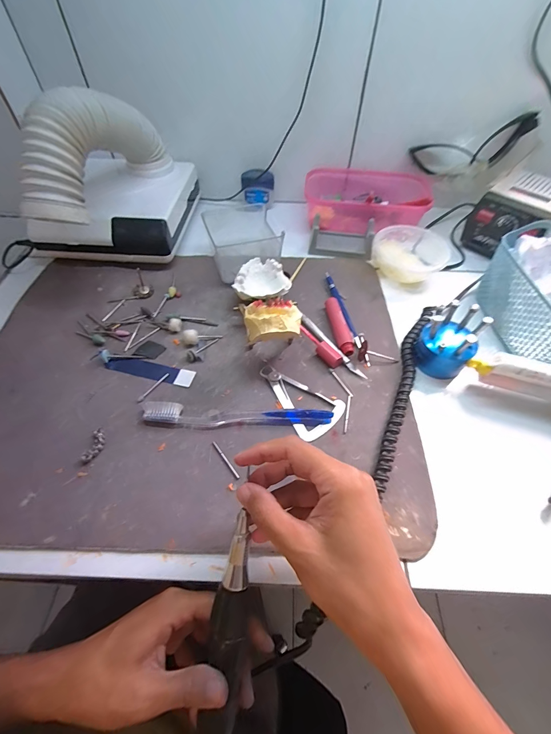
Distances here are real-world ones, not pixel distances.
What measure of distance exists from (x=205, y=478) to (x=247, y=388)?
10.3 centimetres

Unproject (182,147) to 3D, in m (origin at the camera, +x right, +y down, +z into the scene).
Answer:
(-0.252, -0.595, 0.861)

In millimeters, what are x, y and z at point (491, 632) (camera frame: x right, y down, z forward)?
(564, 692, 828)

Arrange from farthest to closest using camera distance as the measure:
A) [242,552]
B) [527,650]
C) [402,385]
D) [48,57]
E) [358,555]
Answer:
[527,650] → [48,57] → [402,385] → [242,552] → [358,555]

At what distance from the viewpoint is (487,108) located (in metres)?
0.482

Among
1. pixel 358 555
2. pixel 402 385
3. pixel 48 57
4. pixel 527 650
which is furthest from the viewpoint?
pixel 527 650

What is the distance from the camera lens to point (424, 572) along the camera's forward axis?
0.850 feet

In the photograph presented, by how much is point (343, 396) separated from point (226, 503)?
0.161 meters

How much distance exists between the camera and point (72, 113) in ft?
1.100

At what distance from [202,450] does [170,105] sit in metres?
0.800

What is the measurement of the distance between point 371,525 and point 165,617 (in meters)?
0.170

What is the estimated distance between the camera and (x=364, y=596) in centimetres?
17.1

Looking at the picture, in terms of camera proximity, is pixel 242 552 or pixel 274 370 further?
pixel 274 370

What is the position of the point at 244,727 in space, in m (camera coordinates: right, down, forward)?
(-0.036, 0.422, 0.372)

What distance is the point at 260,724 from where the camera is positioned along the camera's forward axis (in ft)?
1.231

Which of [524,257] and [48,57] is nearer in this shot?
[524,257]

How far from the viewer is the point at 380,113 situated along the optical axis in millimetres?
488

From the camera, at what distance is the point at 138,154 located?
17.57 inches

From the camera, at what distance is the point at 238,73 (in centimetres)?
74.8

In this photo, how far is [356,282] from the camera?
460mm

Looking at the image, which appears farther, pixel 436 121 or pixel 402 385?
pixel 436 121

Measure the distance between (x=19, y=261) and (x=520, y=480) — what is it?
0.684 meters

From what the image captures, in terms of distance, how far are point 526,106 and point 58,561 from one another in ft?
2.613
